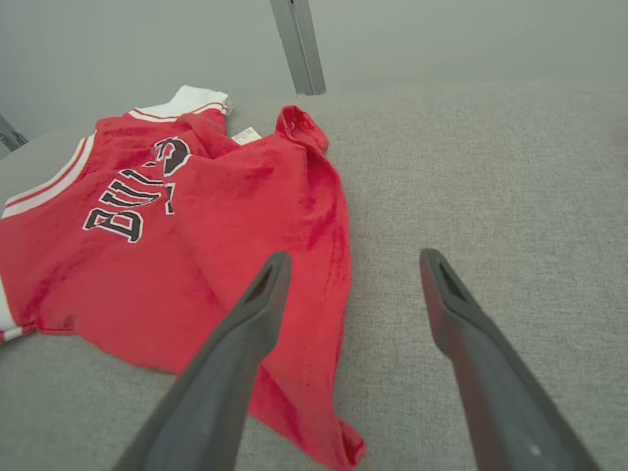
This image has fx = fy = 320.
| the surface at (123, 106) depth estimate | 91.8 cm. |
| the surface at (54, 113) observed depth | 100.5 cm. |
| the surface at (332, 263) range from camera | 19.8 cm. |
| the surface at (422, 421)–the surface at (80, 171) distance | 39.5 cm. |
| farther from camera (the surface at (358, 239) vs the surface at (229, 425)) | The surface at (358, 239). |
